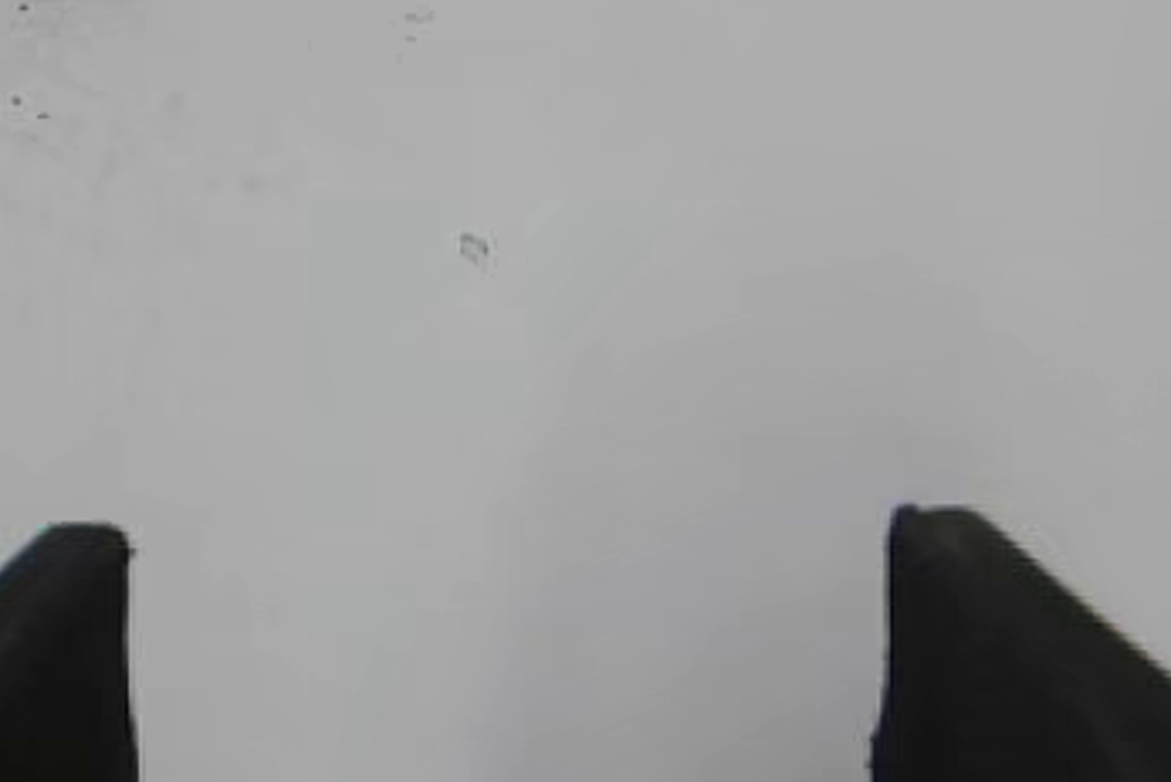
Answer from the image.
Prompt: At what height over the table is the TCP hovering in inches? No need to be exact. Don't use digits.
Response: eight inches

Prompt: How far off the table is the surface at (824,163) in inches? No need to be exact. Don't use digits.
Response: zero inches

